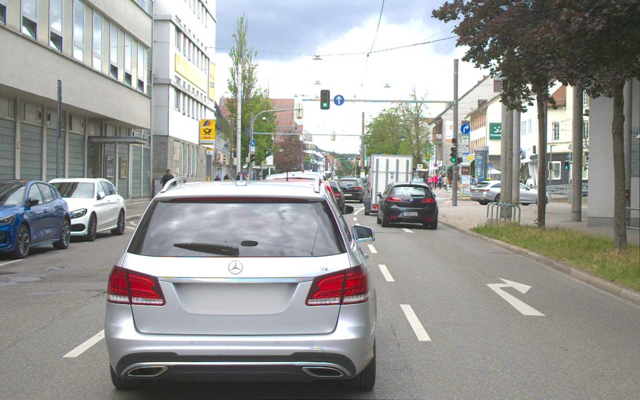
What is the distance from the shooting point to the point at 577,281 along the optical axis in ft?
58.5

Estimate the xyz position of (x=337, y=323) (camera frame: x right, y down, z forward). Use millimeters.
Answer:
(121, 774, 6982)

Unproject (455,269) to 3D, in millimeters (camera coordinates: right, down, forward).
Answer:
(2314, 1231, 19278)

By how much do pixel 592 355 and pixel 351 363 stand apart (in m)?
4.07

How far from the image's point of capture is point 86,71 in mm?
40398

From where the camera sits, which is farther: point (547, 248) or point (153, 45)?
point (153, 45)

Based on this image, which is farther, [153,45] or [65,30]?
[153,45]

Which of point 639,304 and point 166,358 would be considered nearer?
point 166,358

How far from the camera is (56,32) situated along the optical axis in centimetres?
3670

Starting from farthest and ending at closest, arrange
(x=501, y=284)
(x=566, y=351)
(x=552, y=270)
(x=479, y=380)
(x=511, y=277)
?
1. (x=552, y=270)
2. (x=511, y=277)
3. (x=501, y=284)
4. (x=566, y=351)
5. (x=479, y=380)

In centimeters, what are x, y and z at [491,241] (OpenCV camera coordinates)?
(437, 114, 2869)

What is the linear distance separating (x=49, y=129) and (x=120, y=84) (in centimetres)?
797

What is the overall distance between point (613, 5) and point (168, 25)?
1824 inches

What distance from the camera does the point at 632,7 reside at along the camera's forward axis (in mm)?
19150

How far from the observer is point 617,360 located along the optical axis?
998cm

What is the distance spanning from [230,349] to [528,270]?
45.0 ft

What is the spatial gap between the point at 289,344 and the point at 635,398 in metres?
2.88

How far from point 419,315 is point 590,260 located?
7.62 metres

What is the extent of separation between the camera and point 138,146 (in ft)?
185

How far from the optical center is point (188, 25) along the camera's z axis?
6564 centimetres

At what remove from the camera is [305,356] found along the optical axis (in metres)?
6.91

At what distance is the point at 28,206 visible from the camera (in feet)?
69.0

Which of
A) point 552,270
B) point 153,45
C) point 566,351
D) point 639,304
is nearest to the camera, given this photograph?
point 566,351
